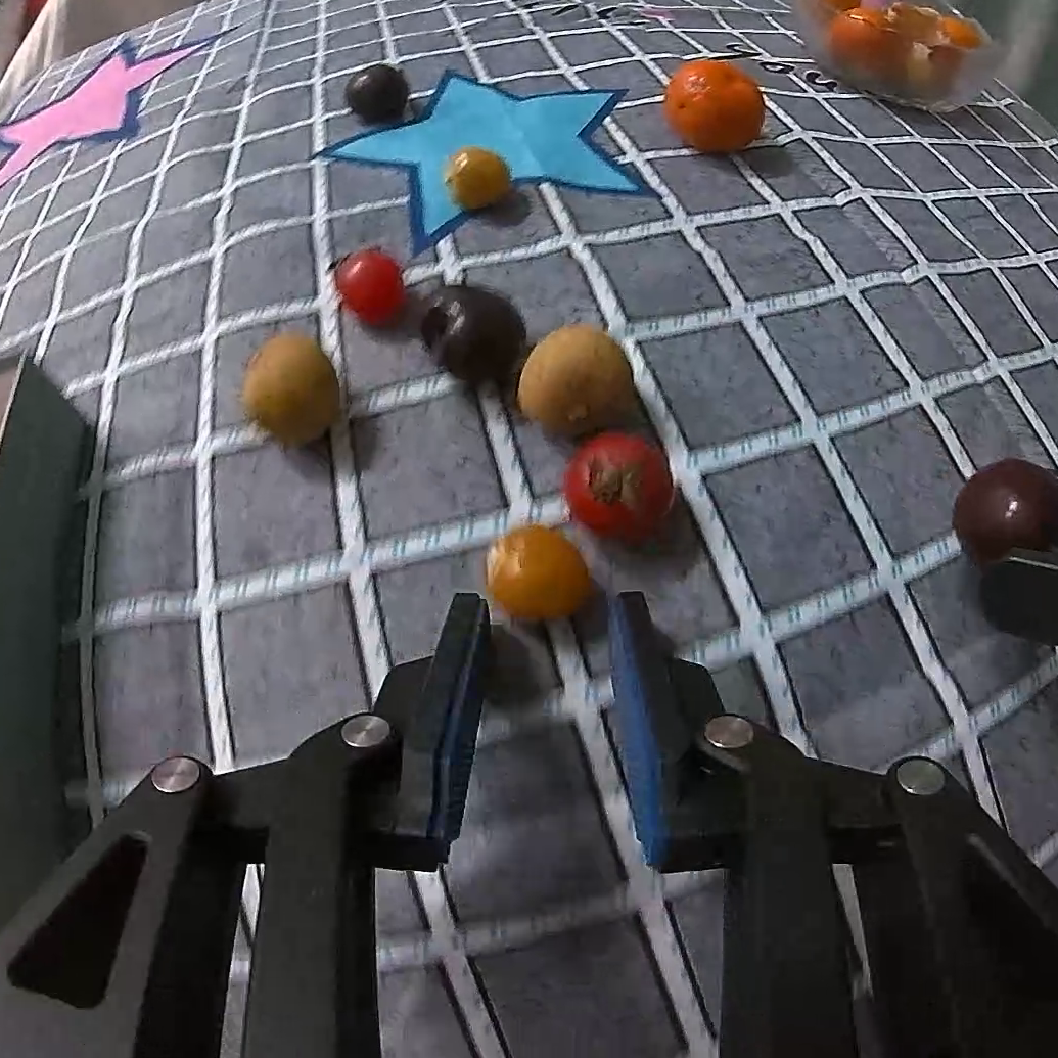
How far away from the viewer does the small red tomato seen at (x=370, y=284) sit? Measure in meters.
approx. 0.165 m
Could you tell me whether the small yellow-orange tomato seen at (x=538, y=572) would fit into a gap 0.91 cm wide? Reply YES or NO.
NO
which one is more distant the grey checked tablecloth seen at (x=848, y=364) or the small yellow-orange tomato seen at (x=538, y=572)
the grey checked tablecloth
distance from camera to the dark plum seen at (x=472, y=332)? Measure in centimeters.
approx. 14.8 cm
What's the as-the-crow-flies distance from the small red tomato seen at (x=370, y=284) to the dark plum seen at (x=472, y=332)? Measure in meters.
approx. 0.040 m
